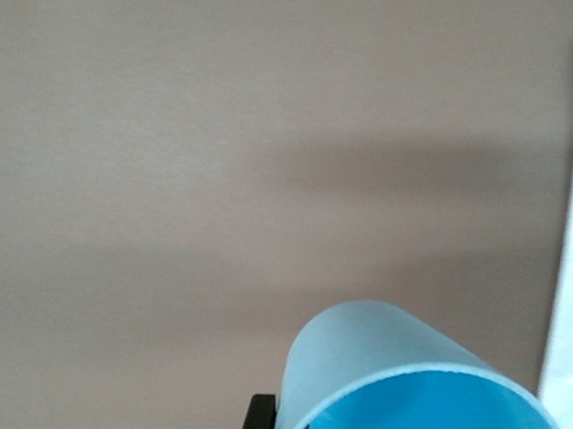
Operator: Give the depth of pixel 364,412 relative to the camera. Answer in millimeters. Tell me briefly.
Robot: The camera is separated from pixel 364,412 by 201 millimeters.
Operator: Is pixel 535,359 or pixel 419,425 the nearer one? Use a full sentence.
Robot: Comparing pixel 535,359 with pixel 419,425, the nearer to the camera is pixel 419,425.
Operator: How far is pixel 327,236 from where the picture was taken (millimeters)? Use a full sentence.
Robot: From the look of it, pixel 327,236 is 306 millimeters from the camera.
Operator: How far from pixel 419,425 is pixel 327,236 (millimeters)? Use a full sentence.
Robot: Measured point to point, pixel 327,236 and pixel 419,425 are 138 millimeters apart.
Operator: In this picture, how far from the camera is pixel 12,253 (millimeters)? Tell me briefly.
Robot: Looking through the camera, pixel 12,253 is about 320 millimeters away.
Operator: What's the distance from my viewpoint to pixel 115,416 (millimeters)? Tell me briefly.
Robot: Looking through the camera, pixel 115,416 is about 328 millimeters away.
